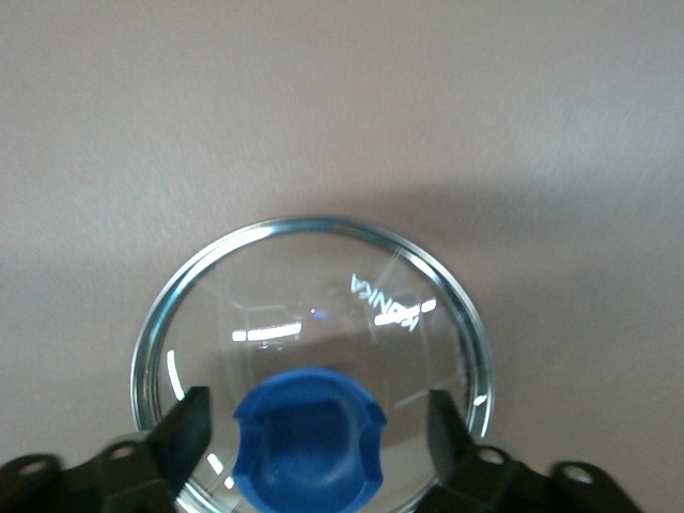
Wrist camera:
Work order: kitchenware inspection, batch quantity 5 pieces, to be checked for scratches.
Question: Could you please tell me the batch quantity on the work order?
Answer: 5 pieces

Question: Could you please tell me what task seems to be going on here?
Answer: The gripper seems to be reaching for a glass lid by its knob.

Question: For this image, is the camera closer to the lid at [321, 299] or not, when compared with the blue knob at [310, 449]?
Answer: No.

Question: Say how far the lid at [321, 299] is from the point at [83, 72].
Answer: 0.150m.

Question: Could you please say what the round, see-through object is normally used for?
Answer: Covering a pot or other container

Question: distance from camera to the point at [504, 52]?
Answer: 0.190m.

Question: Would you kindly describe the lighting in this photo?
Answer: Dim, with bright reflections on the glass

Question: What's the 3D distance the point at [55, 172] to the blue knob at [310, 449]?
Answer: 0.169m.

